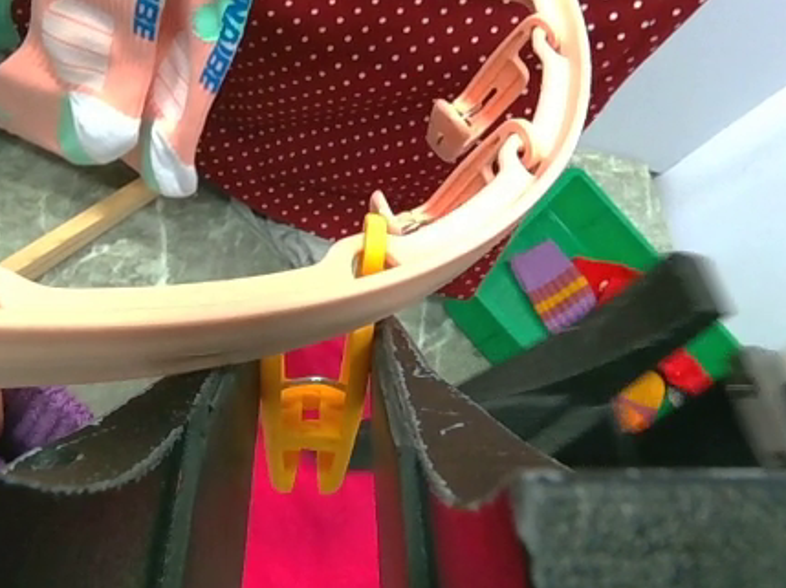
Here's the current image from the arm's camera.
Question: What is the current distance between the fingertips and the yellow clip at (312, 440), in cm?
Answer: 2.3 centimetres

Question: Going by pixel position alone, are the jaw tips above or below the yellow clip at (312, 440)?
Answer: above

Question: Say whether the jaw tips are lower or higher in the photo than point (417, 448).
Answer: higher

